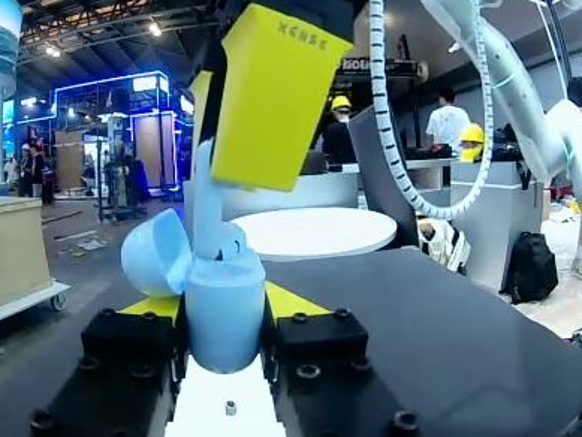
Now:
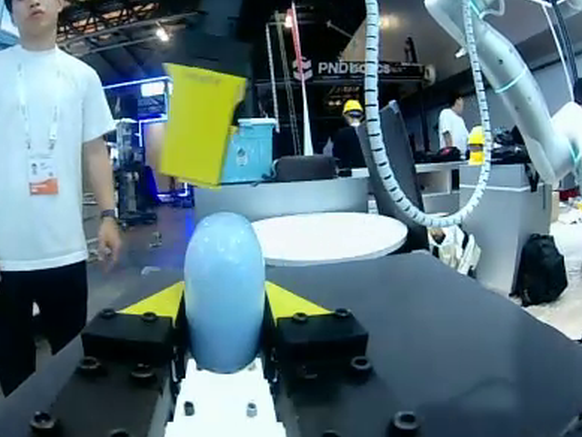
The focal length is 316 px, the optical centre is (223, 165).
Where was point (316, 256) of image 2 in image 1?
[305, 252]
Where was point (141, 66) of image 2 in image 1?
[133, 61]
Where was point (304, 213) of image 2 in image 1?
[294, 208]
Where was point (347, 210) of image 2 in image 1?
[337, 205]
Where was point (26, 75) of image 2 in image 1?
moved
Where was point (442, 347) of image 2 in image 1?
[431, 346]
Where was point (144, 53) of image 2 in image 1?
[136, 47]
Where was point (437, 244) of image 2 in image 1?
[427, 240]
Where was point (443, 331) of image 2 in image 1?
[433, 329]
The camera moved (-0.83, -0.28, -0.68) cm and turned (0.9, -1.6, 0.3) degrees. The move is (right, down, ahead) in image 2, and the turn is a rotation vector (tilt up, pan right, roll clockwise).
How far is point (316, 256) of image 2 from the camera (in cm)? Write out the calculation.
In image 1: (305, 252)
Lens distortion: small
Corrected for the turn = (305, 252) rotated by (-0.9, 1.6, -0.3) degrees = (315, 258)
Parallax in y = 258 - 256 = 2 px, too small to triangulate
Estimated depth ≈ 78.9 cm
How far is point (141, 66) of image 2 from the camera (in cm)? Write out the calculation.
In image 1: (133, 61)
Lens distortion: too large to triangulate
Estimated depth ≈ 633.1 cm
